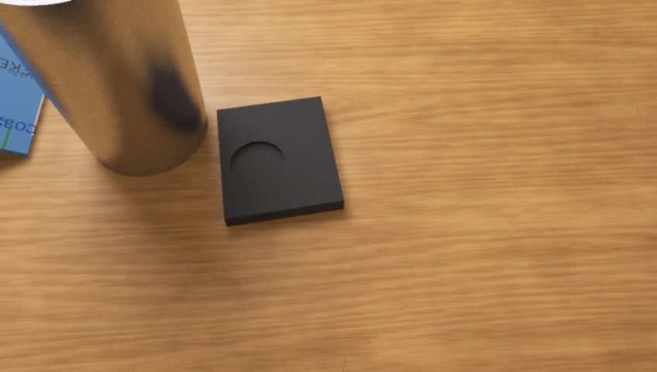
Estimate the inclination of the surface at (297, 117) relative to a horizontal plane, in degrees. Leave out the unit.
0
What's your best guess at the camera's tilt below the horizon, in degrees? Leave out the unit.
58
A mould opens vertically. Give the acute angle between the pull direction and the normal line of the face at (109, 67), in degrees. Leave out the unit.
89
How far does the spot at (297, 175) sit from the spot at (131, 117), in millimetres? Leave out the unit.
127
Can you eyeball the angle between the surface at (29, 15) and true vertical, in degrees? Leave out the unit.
0
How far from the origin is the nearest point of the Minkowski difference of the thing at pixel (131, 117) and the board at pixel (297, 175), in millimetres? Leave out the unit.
9
